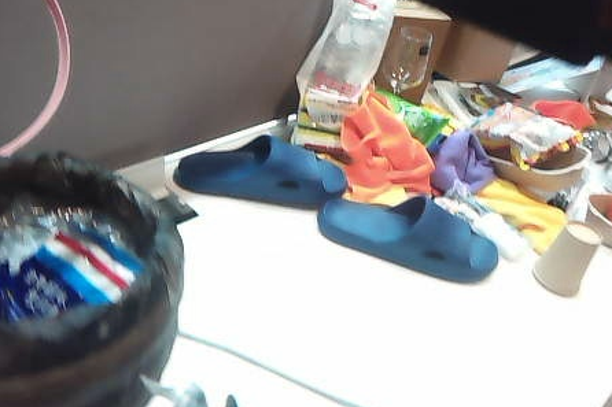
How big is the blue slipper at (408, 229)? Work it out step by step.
Real size ≈ 26.9 cm
Endpoints: (328, 202), (497, 260)
Size in pixels = √((497 − 328)² + (260 − 202)²) = 179 px
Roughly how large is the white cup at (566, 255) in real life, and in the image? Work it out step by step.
Real size ≈ 11.0 cm
Endpoints: (550, 289), (582, 224)
Size in pixels = √((582 − 550)² + (289 − 224)²) = 72 px
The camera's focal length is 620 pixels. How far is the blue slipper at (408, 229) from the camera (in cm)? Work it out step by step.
Depth = focal length × real size ÷ size in pixels = 620 × 26.9 ÷ 179 = 93.2 cm
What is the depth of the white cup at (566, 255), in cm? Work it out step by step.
Depth = focal length × real size ÷ size in pixels = 620 × 11.0 ÷ 72 = 94.7 cm
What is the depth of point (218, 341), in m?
0.762
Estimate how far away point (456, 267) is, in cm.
92.3
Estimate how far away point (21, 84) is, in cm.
75.5
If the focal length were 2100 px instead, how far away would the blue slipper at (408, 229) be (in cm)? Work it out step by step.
Depth = focal length × real size ÷ size in pixels = 2100 × 26.9 ÷ 179 = 315.6 cm
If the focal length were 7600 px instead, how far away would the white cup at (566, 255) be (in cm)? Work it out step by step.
Depth = focal length × real size ÷ size in pixels = 7600 × 11.0 ÷ 72 = 1161.1 cm
